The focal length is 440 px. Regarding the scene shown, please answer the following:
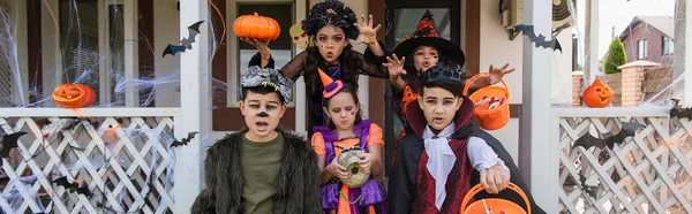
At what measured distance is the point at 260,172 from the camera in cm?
223

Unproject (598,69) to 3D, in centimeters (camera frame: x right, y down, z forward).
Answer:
(211, -31, 365)

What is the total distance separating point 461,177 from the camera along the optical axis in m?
2.21

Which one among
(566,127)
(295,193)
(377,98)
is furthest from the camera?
(377,98)

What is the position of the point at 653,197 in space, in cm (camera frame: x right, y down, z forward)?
(213, 63, 303)

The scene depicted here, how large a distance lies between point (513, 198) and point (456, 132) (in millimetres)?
432

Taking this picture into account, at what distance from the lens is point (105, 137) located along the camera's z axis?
298 centimetres

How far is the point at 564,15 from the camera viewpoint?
4605mm

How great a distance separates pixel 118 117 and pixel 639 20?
14.0 feet

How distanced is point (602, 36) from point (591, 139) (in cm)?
148

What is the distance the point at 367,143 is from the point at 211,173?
85cm

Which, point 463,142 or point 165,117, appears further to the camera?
point 165,117

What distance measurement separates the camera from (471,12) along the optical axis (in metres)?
5.05

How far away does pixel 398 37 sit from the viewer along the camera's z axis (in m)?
5.37

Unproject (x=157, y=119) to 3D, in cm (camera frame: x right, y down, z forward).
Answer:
(-130, 8, 300)

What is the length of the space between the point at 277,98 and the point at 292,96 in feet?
10.2

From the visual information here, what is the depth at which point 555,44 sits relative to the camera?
9.37 feet

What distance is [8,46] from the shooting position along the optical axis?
3.73m

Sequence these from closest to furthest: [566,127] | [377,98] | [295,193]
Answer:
[295,193] < [566,127] < [377,98]

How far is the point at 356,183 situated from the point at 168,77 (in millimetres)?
3404

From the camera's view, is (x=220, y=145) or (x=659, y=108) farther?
(x=659, y=108)

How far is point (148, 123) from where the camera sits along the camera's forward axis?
3.05 metres

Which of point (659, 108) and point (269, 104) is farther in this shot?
point (659, 108)
